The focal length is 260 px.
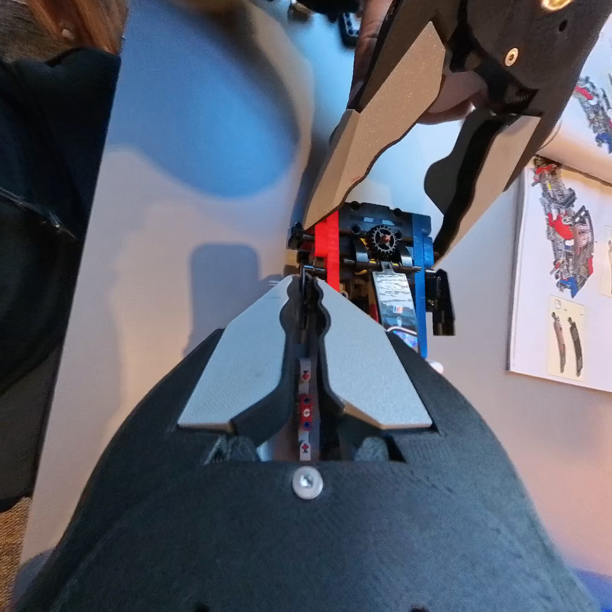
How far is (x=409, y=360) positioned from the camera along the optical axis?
0.083 meters

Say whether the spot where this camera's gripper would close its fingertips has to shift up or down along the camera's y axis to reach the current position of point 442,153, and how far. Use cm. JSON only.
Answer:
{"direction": "up", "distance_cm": 13.9}

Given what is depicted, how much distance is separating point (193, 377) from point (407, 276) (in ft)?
0.460

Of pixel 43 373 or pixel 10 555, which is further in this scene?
pixel 10 555

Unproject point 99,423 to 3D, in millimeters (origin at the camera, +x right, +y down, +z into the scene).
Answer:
(-128, 73, 160)

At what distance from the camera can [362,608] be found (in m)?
0.036

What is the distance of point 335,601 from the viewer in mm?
37

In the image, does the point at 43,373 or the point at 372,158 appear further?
the point at 43,373

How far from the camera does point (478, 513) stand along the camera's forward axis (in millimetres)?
46

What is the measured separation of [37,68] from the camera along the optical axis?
0.269 metres

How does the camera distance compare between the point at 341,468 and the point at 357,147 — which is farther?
the point at 357,147

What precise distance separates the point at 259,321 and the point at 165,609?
0.241 feet

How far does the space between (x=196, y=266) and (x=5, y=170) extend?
137mm

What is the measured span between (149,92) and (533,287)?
0.388 m

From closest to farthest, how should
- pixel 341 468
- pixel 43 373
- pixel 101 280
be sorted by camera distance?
1. pixel 341 468
2. pixel 101 280
3. pixel 43 373

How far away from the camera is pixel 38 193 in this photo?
0.198 metres

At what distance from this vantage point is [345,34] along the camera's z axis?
0.755ft

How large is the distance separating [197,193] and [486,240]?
0.902ft

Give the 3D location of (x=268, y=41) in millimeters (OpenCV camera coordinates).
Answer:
(-32, -223, 216)

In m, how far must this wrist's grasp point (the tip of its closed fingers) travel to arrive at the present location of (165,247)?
0.105

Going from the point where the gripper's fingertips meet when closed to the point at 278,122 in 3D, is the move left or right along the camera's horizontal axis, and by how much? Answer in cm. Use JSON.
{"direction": "left", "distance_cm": 2.2}

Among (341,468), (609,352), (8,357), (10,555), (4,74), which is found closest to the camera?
(341,468)

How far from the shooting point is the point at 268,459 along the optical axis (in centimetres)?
18.4

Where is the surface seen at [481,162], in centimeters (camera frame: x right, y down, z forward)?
(10.1, -8.3, 14.8)

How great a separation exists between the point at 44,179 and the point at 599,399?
1.907ft

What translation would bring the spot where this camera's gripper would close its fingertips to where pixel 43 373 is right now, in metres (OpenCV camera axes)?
(-0.223, 0.071, 0.066)

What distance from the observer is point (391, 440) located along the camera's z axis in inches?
2.42
